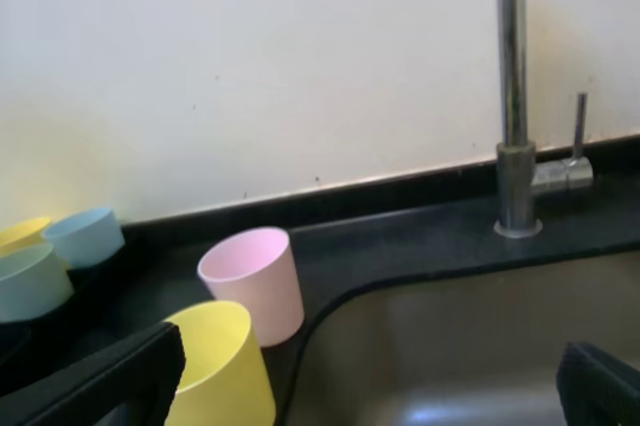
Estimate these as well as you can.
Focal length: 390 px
If we cropped this photo down to only its right half, would the yellow cup at (223,397) still be in it?
a. no
b. yes
a
To push the tap away from the pink cup at (231,265), should I put my hand on the left or right side of the tap, as seen from the camera?
a. left
b. right
a
Which direction, left or right as seen in the image, should the yellow cup at (223,397) be nudged to get it closer to the tap?
a. left
b. right
b
Printing this photo line by line beginning at the top, would the tap start printing earlier than the pink cup at (231,265)?
a. no
b. yes
b
If the photo is cropped starting at the upper edge, would the tap be removed before the yellow cup at (223,397)?
a. yes
b. no
a
